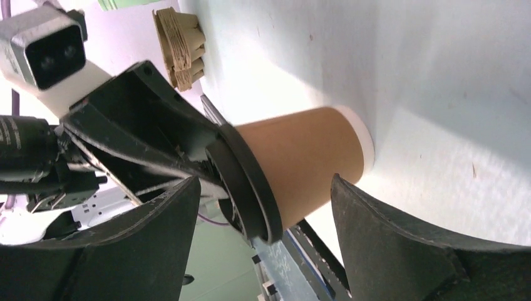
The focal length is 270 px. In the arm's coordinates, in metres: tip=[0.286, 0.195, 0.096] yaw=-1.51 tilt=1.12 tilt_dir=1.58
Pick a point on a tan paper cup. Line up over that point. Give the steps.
Tan paper cup: pixel (310, 144)
Going straight down, the gripper lands at: (385, 133)
Gap right in the image ≈ -0.017 m
Gap up in the image ≈ -0.006 m
Image right, in the arm's axes = (cos(yaw), sin(yaw)) = (cos(-1.51), sin(-1.51)) = (0.061, -0.998)
Image up, in the arm's axes = (-sin(yaw), cos(yaw)) = (0.998, 0.061)
Move = gap right × image right + gap up × image up = -0.017 × (0.061, -0.998) + (-0.006) × (0.998, 0.061) = (-0.007, 0.017) m
New position = tip + move = (0.286, 0.195) + (-0.007, 0.017) = (0.279, 0.212) m
Distance to move = √((-0.007)² + 0.017²) = 0.018 m
Lined up to begin with (within 0.02 m)? 0.018 < 0.02, so yes
